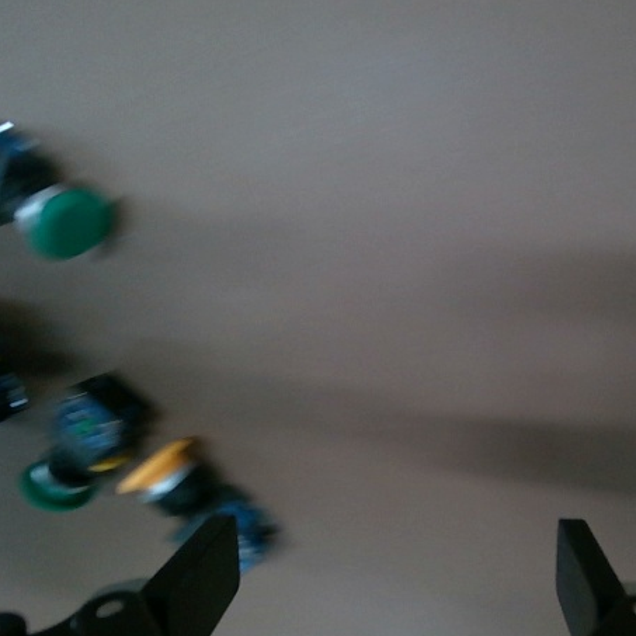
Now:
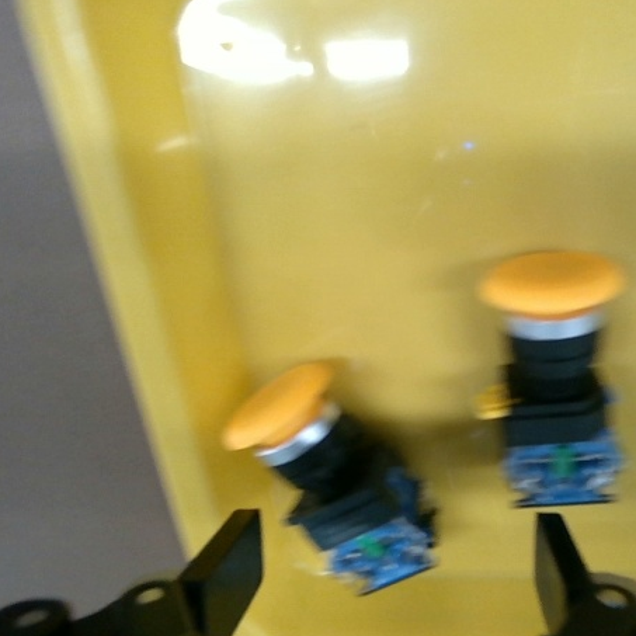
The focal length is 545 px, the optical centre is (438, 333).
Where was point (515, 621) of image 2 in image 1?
out of view
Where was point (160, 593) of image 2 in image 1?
on the gripper
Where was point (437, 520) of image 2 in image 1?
out of view
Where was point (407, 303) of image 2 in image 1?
out of view
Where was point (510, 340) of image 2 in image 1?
out of view
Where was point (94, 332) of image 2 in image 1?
out of view
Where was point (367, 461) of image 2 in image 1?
out of view
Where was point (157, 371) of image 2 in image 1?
out of view
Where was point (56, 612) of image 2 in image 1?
on the gripper
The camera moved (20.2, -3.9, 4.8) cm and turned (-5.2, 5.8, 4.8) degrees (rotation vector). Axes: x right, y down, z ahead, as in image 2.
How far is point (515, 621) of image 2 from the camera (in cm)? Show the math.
In image 1: out of view, so can't triangulate
Estimated depth ≈ 21.3 cm
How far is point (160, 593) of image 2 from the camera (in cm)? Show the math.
In image 1: it moves with the camera, so can't triangulate
Estimated depth ≈ 11.0 cm
